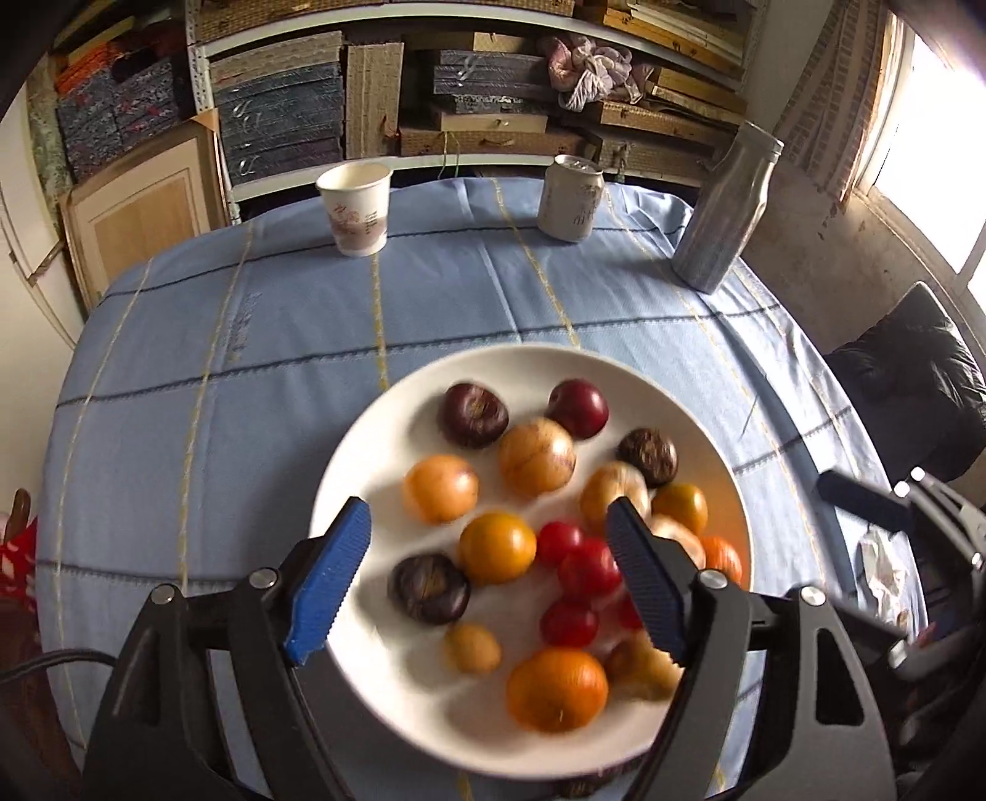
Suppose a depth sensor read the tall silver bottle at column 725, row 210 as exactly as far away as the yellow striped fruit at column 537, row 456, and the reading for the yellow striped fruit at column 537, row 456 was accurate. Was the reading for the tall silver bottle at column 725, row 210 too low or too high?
too low
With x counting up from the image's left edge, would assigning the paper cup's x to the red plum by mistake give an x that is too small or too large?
too small
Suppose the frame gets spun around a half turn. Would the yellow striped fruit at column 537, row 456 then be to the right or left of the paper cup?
left
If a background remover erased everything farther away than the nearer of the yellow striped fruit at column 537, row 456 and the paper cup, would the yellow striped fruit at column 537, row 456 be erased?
no
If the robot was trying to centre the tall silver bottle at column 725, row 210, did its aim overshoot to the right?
no
